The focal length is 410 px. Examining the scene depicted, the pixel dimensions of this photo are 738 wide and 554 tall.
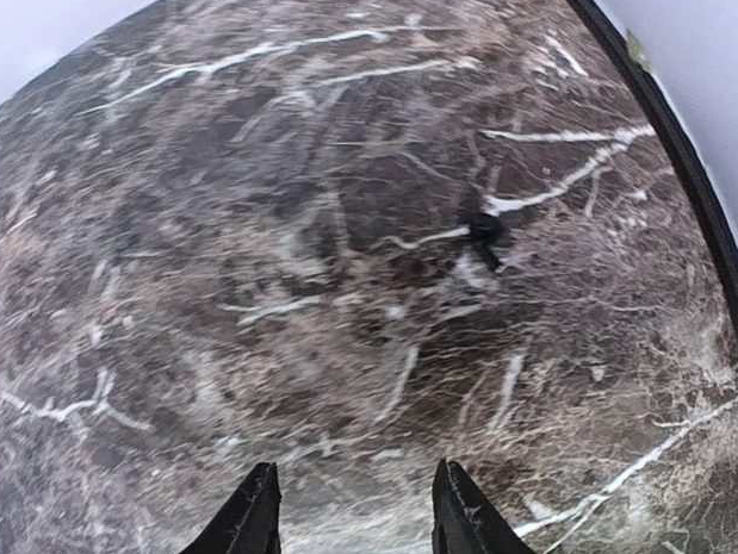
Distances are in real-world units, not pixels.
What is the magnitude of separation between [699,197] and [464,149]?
0.169 meters

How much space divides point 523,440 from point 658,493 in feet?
0.300

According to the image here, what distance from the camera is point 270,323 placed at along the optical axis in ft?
0.705

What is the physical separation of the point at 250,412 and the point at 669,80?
0.375m

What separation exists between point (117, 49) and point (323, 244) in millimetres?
304

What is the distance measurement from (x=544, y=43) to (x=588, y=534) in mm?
303

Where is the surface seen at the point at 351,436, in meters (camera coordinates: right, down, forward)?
(-0.009, 0.081, 0.196)

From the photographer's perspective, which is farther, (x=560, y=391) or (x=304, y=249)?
(x=304, y=249)

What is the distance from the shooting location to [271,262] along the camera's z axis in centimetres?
22.3

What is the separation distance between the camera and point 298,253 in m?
0.222

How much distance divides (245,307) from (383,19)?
221 mm

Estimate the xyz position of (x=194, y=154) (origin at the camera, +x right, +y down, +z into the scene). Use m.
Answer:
(-0.116, -0.083, 0.249)

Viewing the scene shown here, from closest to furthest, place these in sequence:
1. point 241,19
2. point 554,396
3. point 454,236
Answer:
point 554,396 < point 454,236 < point 241,19

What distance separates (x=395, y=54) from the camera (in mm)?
245

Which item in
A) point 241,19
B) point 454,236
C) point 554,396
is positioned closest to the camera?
point 554,396

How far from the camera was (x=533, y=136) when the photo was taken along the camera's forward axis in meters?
0.219

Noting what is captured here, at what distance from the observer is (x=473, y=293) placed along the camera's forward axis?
20.4 centimetres

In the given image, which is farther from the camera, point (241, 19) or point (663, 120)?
point (241, 19)

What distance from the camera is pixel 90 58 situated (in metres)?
0.304

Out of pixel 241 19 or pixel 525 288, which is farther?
pixel 241 19

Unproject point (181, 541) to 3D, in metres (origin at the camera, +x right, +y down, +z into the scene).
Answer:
(-0.111, 0.159, 0.192)

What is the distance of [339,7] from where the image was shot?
10.40 inches

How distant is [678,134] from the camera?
8.83 inches
